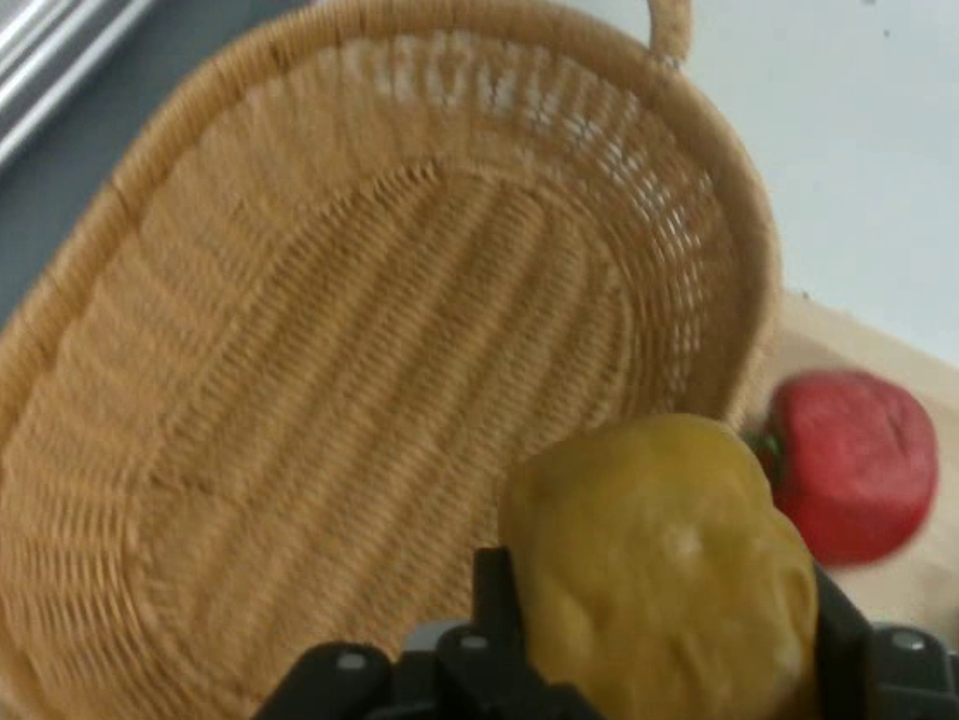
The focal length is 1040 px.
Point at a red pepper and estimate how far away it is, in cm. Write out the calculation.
Position in the image: (853, 462)
Opposite edges: (844, 370), (854, 563)
Apparent size = √((854 - 844)² + (563 - 370)²) = 193 px
Actual size ≈ 7.6 cm
Distance from the camera = focal length · actual size / apparent size = 1040 · 7.6 / 193 = 41.0 cm
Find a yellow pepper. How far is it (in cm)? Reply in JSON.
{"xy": [663, 576], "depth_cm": 15.2}
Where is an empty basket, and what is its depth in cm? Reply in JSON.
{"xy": [178, 448], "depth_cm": 45.1}
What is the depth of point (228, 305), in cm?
47.4
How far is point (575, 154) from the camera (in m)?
0.49
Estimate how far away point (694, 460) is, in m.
0.16
